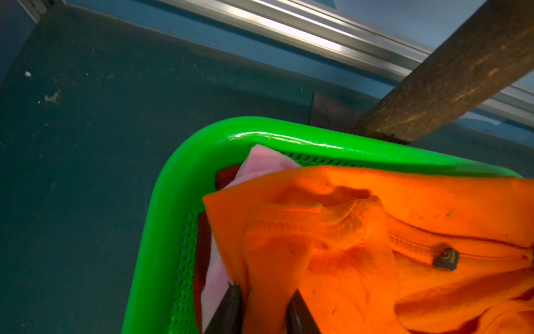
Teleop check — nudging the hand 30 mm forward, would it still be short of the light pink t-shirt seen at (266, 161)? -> yes
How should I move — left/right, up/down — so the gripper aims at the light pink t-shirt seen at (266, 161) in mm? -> right: 1 mm, up: 36 mm
